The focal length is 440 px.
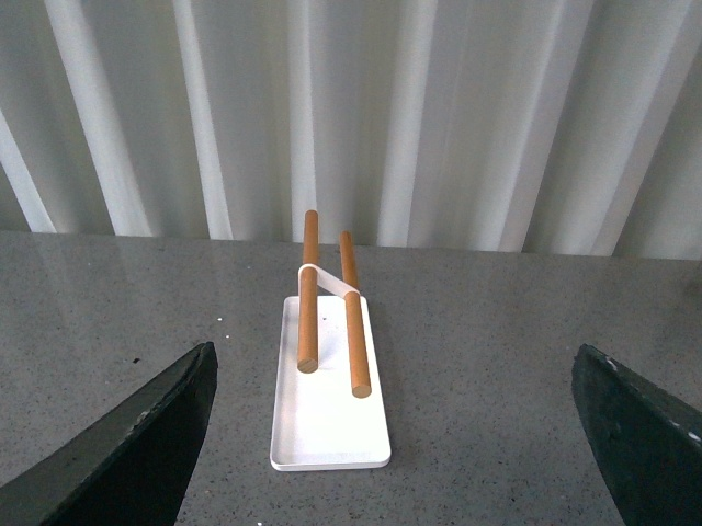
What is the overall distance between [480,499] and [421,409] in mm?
102

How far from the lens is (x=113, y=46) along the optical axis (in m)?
0.573

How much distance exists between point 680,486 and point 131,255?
72.6 centimetres

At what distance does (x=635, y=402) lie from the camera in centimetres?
8.0

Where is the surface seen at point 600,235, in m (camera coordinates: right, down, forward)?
(0.414, -0.057, 0.720)

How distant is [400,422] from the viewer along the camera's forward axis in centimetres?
42.8

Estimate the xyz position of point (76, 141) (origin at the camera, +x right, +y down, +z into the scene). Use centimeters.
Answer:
(-42.9, -20.0, 67.7)

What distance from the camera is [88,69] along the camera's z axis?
0.570m

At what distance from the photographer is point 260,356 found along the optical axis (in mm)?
499

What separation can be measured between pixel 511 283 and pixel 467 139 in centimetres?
22.8

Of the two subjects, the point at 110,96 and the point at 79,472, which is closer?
the point at 79,472

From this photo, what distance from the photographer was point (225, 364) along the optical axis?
485 mm

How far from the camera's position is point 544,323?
1.887 feet

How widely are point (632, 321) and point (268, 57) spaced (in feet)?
2.022

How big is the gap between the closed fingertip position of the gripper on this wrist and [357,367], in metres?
0.235

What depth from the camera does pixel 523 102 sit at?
23.65 inches

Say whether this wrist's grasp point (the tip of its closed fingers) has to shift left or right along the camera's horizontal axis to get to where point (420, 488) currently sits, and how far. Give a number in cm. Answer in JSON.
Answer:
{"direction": "right", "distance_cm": 5.0}

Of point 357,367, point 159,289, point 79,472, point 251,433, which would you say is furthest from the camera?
point 159,289

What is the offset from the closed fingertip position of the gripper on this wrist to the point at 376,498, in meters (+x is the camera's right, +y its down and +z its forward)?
(0.012, 0.168, 0.259)

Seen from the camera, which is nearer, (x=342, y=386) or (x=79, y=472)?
(x=79, y=472)

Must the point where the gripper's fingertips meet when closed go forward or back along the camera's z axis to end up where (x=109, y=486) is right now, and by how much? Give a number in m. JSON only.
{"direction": "back", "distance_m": 0.039}

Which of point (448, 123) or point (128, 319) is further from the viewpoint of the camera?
point (448, 123)

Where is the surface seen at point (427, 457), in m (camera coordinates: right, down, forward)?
(0.069, 0.171, 0.395)

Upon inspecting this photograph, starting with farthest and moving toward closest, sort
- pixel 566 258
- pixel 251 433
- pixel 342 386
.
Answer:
1. pixel 566 258
2. pixel 342 386
3. pixel 251 433

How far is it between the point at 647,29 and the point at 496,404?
50.9cm

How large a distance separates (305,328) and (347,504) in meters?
0.153

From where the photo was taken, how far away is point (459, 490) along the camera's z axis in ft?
1.213
